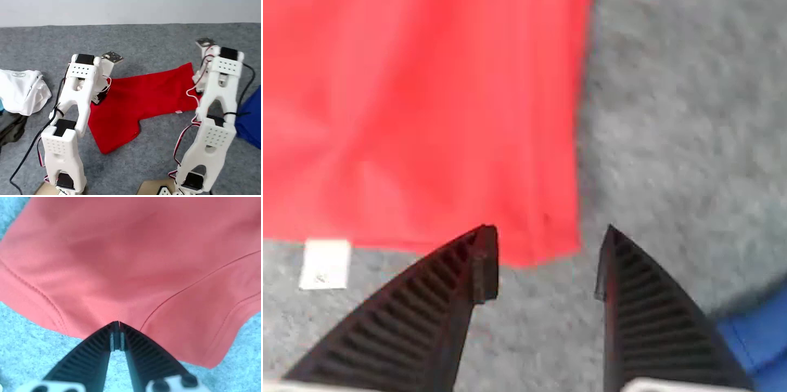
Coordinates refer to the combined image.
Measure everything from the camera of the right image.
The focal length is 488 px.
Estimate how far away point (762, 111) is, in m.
0.163
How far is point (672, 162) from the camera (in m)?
0.170
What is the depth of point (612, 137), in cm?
16.7
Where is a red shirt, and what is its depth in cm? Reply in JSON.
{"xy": [542, 227], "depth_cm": 18.0}
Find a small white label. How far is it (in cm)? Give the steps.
Position in the image: (325, 262)
Edges: (302, 265), (350, 265)
Apparent size = 350 - 302 = 48 px
Physical size: about 1.8 cm
Distance = focal length * physical size / apparent size = 488 * 1.8 / 48 = 18.3 cm
